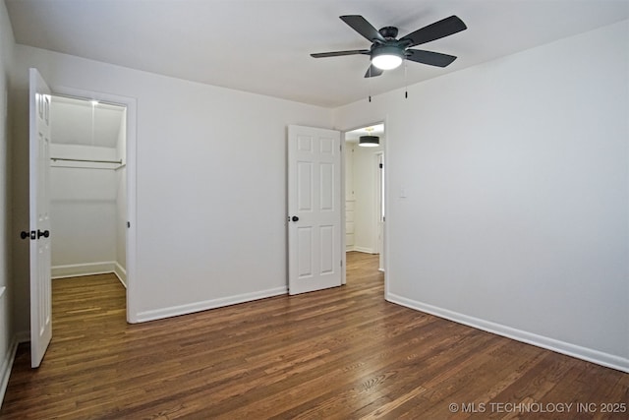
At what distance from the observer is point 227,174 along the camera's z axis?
3965mm

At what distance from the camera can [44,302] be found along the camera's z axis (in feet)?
8.97

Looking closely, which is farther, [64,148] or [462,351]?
[64,148]

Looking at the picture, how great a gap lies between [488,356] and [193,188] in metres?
3.12

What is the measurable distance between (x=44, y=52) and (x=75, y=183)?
3105 mm

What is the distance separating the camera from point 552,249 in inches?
110

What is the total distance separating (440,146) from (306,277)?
88.8 inches

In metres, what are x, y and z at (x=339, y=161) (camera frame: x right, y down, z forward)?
(0.34, -0.66, 4.82)

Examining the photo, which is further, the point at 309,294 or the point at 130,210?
the point at 309,294

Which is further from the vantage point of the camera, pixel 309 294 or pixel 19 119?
pixel 309 294

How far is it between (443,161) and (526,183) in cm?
82

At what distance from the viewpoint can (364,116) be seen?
443 cm

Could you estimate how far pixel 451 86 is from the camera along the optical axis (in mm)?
3459

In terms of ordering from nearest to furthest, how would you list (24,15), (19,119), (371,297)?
(24,15), (19,119), (371,297)

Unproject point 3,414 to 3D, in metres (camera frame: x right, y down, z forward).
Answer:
(-1.71, 1.13, 1.94)

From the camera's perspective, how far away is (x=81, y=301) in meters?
4.13

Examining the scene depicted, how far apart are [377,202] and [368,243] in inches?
36.8

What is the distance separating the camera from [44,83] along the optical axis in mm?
2711

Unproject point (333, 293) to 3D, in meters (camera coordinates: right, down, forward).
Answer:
(0.24, 1.06, 4.45)

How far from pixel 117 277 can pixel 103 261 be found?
23.0 inches

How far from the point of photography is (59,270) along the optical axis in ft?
17.6

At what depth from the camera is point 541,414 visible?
1.95 m

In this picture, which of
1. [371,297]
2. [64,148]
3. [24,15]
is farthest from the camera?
[64,148]
